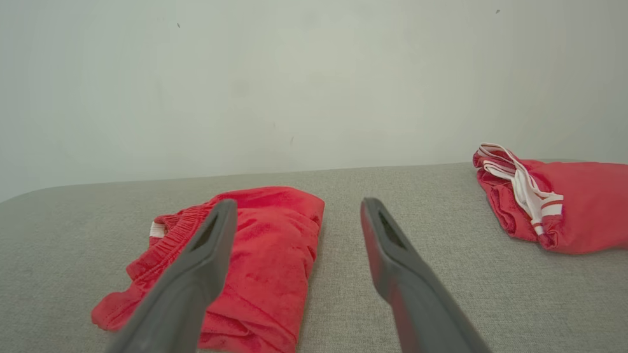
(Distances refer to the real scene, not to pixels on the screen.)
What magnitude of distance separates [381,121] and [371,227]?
0.56 meters

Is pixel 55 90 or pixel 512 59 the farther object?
pixel 55 90

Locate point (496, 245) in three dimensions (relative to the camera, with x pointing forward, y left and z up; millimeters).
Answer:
(282, -168, -63)

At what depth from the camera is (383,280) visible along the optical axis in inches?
3.31

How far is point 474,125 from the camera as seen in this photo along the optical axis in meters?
0.61

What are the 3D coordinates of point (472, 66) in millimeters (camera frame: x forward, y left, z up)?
(575, -286, 199)

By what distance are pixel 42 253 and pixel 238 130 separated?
413mm

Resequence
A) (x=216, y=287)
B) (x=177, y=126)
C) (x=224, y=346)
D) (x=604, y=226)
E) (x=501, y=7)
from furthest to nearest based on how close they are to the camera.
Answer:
(x=177, y=126)
(x=501, y=7)
(x=604, y=226)
(x=224, y=346)
(x=216, y=287)

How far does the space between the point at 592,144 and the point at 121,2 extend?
952 millimetres

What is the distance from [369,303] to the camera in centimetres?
23.7

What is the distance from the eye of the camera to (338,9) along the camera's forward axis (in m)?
0.57

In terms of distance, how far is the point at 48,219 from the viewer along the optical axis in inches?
16.81

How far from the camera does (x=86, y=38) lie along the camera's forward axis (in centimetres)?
64.2

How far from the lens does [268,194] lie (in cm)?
30.7

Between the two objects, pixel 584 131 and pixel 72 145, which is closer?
pixel 584 131

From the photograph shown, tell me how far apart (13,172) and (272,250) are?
98.6cm

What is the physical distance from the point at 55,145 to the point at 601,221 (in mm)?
1034

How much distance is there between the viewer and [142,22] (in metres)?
0.62

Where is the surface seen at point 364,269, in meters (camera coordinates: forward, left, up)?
(0.269, -0.045, -0.082)

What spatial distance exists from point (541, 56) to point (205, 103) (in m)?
0.64

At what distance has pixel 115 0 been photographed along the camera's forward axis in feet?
1.99

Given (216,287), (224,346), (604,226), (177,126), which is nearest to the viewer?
(216,287)

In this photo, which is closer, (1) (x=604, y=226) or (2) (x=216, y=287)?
(2) (x=216, y=287)
